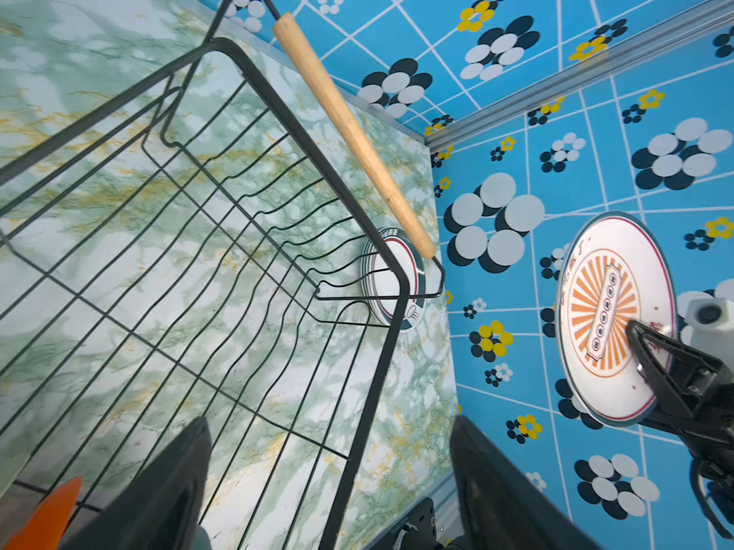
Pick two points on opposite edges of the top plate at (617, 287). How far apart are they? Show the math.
True span: about 18.2 cm
Edges: (615, 212), (618, 425)
Span in pixels = sqrt((618 - 615)^2 + (425 - 212)^2) = 213 px
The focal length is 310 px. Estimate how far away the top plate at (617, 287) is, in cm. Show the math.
Depth = focal length * true span / span in pixels = 310 * 18.2 / 213 = 26.5 cm
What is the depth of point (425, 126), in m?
0.785
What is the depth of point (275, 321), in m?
0.412
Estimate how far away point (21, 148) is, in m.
0.265
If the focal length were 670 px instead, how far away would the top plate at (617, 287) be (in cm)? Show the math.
Depth = focal length * true span / span in pixels = 670 * 18.2 / 213 = 57.2 cm
